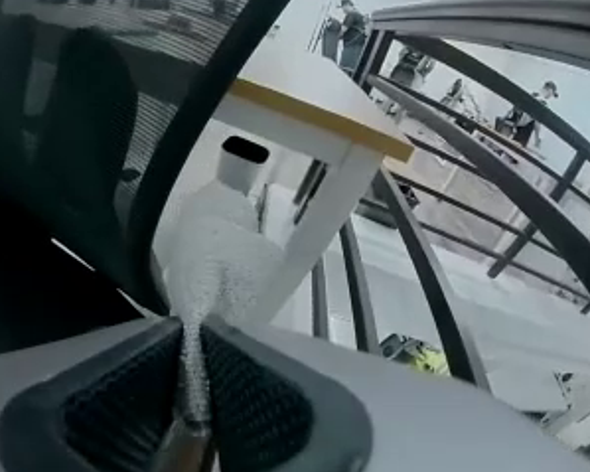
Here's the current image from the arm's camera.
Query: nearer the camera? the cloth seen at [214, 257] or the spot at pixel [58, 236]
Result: cloth seen at [214, 257]
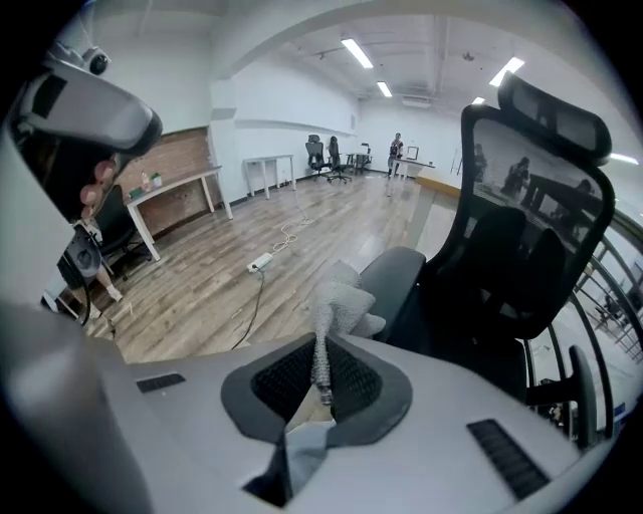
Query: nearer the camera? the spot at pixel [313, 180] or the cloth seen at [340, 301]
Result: cloth seen at [340, 301]
